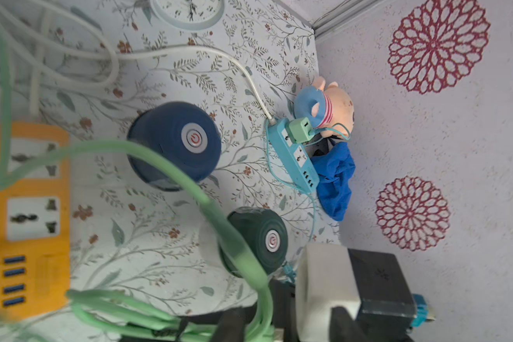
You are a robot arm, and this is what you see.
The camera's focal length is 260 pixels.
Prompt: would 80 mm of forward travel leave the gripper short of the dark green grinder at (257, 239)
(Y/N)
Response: Y

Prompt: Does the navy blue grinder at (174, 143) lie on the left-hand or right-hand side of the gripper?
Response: Left.

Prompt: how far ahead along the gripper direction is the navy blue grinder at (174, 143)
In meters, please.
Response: The navy blue grinder at (174, 143): 0.171 m.

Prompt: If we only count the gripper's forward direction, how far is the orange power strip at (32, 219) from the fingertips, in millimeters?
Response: 123 mm along the approach axis.

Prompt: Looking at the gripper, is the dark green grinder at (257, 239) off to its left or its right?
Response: Left, I think.

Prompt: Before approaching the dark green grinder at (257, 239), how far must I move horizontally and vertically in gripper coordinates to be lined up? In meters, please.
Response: Shift 0.043 m left and 0.122 m down.

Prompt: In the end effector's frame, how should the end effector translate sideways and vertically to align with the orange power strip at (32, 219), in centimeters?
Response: The gripper should go 22.6 cm left and 4.9 cm down.

